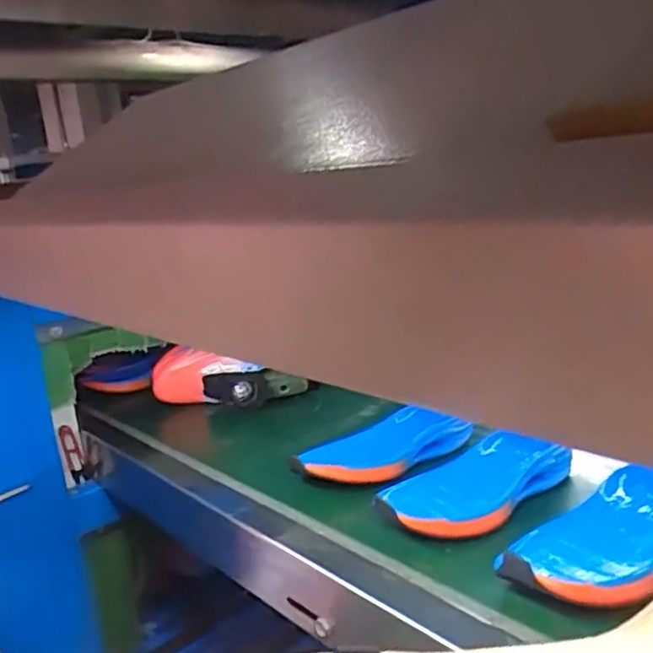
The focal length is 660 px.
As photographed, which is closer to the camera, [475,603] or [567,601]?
[567,601]

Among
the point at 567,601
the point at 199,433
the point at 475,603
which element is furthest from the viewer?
the point at 199,433

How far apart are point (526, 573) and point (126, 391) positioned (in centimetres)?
76.0

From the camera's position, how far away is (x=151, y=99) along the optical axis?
0.897m

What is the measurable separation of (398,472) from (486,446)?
96 mm

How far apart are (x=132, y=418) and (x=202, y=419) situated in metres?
0.124

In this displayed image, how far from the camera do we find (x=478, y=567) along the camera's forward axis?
54.8 centimetres

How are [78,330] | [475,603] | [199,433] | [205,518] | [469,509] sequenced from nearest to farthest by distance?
[475,603] < [469,509] < [205,518] < [78,330] < [199,433]

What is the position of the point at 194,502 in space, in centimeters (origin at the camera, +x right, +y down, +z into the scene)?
(-14.4, 19.2, 71.6)

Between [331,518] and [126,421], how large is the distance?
0.494 metres

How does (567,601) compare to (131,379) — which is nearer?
(567,601)

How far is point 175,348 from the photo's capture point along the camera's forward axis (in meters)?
0.968

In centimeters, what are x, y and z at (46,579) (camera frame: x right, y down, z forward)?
(-43.1, 39.0, 101.1)

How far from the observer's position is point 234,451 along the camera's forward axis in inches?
39.07

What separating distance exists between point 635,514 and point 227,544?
394 millimetres

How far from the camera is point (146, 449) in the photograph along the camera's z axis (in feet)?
2.865

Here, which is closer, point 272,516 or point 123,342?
point 272,516

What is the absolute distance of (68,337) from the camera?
0.910 m

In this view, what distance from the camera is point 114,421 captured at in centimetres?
100.6

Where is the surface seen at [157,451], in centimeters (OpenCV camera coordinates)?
(-22.3, 16.5, 86.6)

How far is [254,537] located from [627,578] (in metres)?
0.332

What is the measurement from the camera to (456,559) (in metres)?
0.565

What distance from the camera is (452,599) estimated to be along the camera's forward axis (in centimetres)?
51.9
